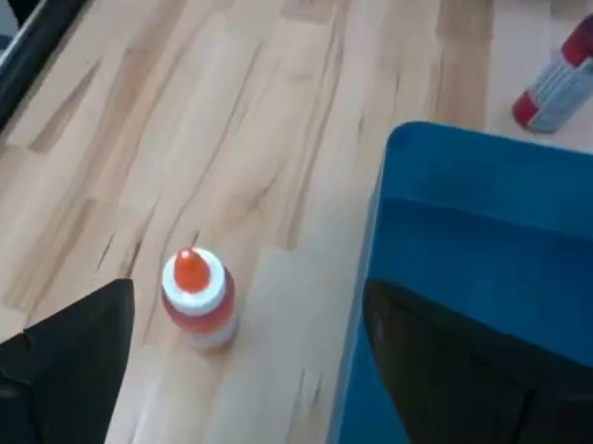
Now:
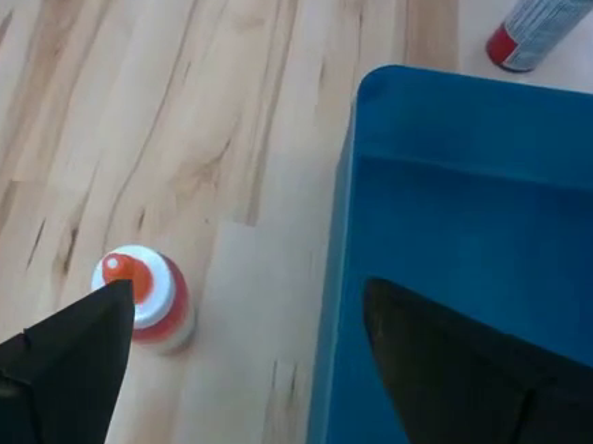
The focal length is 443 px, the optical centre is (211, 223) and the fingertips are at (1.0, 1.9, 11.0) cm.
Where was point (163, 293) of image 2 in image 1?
[217, 288]
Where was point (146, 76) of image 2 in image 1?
[208, 119]
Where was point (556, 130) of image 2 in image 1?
[568, 185]
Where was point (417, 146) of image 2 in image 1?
[441, 192]
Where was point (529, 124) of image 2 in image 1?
[542, 179]
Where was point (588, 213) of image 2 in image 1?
out of view
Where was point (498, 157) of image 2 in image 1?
[516, 206]
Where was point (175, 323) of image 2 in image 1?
[222, 320]
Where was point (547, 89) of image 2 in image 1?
[559, 149]
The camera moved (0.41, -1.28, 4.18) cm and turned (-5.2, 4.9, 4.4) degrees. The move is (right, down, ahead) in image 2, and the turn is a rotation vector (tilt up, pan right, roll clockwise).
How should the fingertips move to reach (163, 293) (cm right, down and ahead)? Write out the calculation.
Same point in image 1: (217, 288)
Lens distortion: small
With the camera's turn undone = (217, 288) rotated by (5.2, -4.9, -4.4) degrees = (183, 248)
Disparity in y = 248 − 293 = -45 px
Pixels from centre = 248 − 223 = 25 px
Depth = (focal length × move down − pixels from centre × move ahead) ÷ disparity = (443 × (-1.28) − 25 × 4.18) ÷ (-45) = (-567.04 − 104.5) ÷ (-45) = -671.54 ÷ (-45) = 14.9 cm
Right of the camera = (x − centre x) × depth ÷ focal length = (163 − 211) × 14.9 ÷ 443 = -1.6 cm
Down from the camera = (y − centre y) × depth ÷ focal length = (293 − 223) × 14.9 ÷ 443 = 2.4 cm
Offset = (right, down, depth) − fingertips = (-1.6, 2.4, 14.9) − (1.0, 1.9, 11.0) = (-2.6, 0.5, 3.9) cm
Would the fingertips close on that exact spot? no
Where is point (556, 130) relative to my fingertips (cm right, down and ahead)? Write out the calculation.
Same point in image 1: (568, 185)
Lens distortion: small
With the camera's turn undone = (568, 185) rotated by (5.2, -4.9, -4.4) degrees = (509, 123)
Disparity in x = 509 − 556 = -47 px
Pixels from centre = 509 − 211 = 298 px
Depth = (focal length × move right − pixels from centre × move ahead) ÷ disparity = (443 × 0.41 − 298 × 4.18) ÷ (-47) = (181.63 − 1245.64) ÷ (-47) = -1064.01 ÷ (-47) = 22.6 cm
Right of the camera ≈ 17.8 cm
Down from the camera ≈ -4.9 cm
Offset = (right, down, depth) − fingertips = (17.8, -4.9, 22.6) − (1.0, 1.9, 11.0) = (16.8, -6.8, 11.6) cm
Would the fingertips close on that exact spot? no
